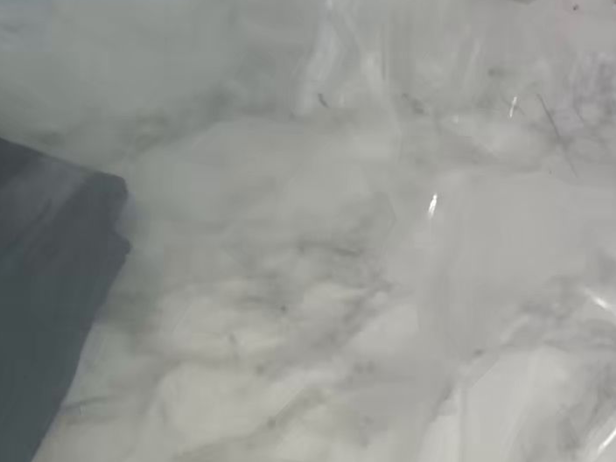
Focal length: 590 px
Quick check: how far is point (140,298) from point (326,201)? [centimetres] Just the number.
8.5
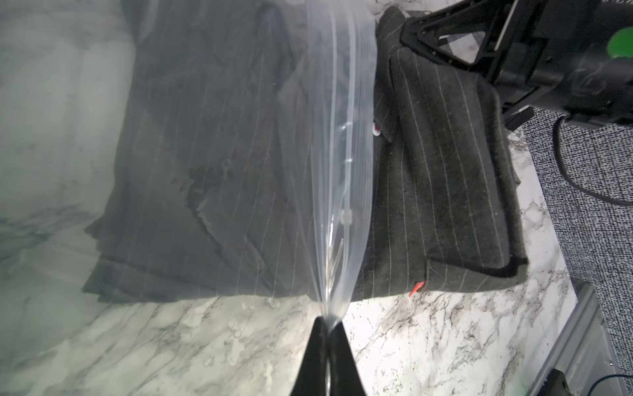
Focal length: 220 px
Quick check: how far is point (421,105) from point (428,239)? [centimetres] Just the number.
9.8
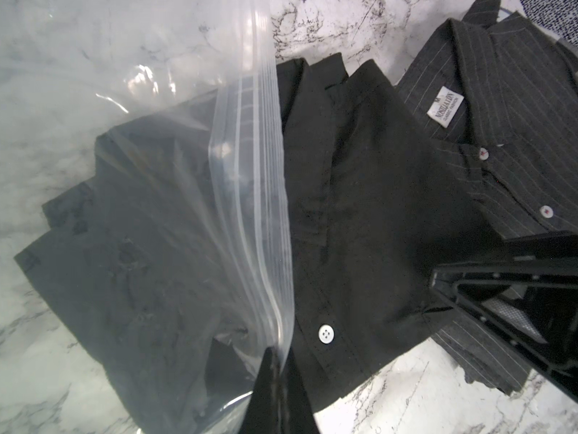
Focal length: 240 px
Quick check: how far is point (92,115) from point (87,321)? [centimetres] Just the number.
13.7
